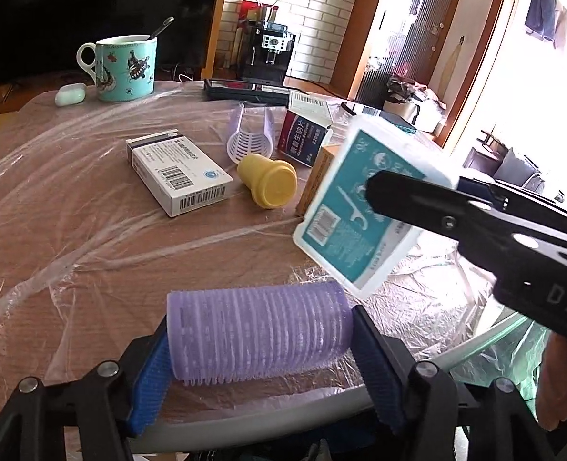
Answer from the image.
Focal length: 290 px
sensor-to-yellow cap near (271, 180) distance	19.7 cm.
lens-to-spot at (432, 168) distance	10.5 cm.
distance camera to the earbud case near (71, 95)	27.6 cm.
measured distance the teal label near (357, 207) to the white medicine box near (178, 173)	12.6 cm.
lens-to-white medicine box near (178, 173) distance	19.1 cm.
